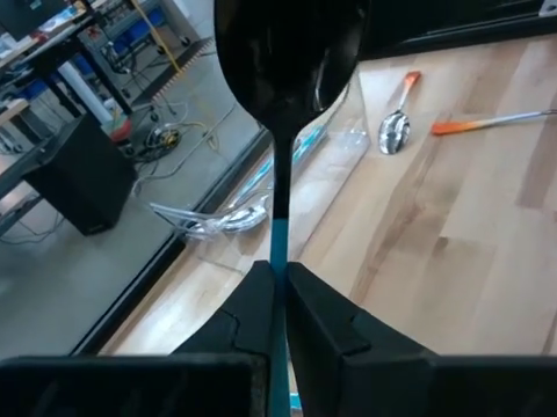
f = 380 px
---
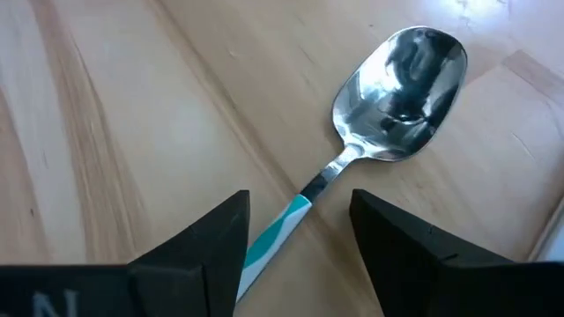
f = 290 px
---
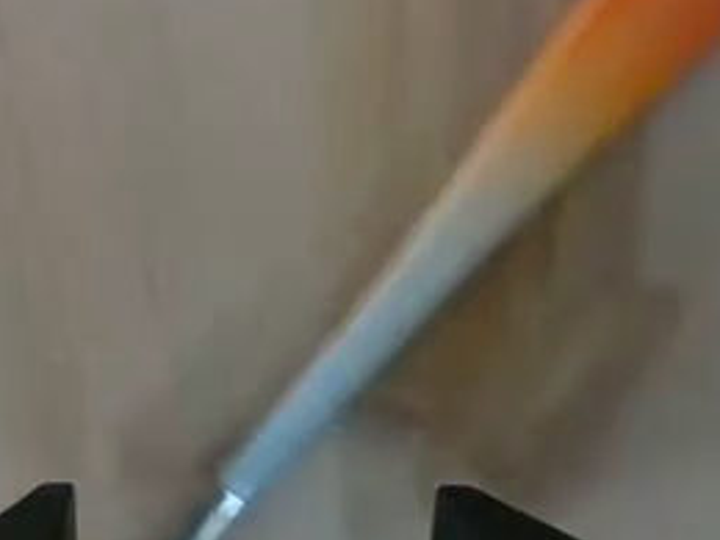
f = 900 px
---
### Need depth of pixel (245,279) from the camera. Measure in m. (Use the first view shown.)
0.090

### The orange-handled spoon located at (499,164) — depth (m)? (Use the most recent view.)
0.103

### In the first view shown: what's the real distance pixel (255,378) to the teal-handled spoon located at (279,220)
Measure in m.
0.068

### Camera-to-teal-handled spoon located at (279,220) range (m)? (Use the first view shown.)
0.102

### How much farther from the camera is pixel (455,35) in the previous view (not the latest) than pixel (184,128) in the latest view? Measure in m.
0.025

